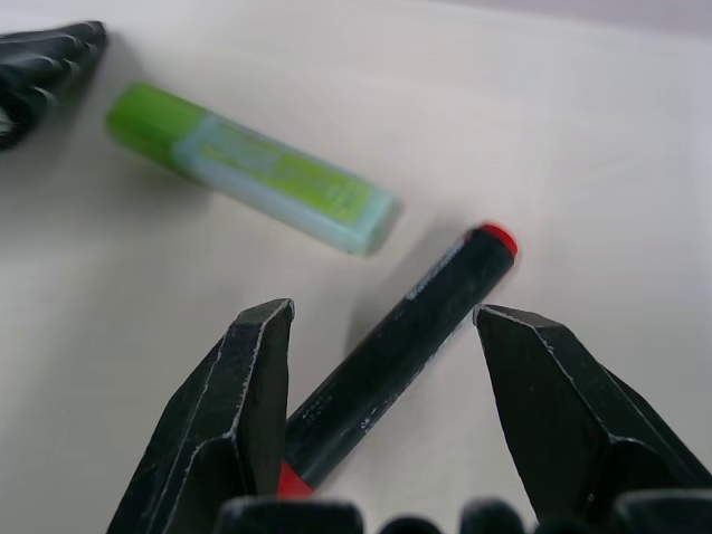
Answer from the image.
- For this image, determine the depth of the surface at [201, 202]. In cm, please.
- 17.1cm
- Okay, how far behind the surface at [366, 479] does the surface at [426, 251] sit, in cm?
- 3.3cm
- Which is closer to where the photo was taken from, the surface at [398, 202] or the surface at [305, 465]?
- The surface at [305, 465]
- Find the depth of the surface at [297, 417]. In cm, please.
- 13.2cm
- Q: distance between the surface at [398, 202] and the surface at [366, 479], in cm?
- 9.9cm
